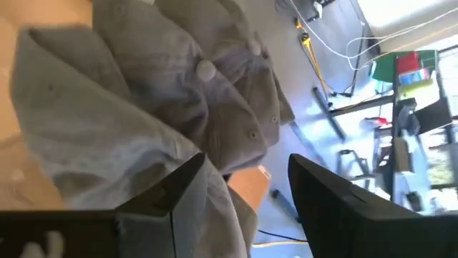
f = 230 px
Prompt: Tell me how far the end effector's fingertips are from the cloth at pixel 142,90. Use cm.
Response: Around 12.4 centimetres

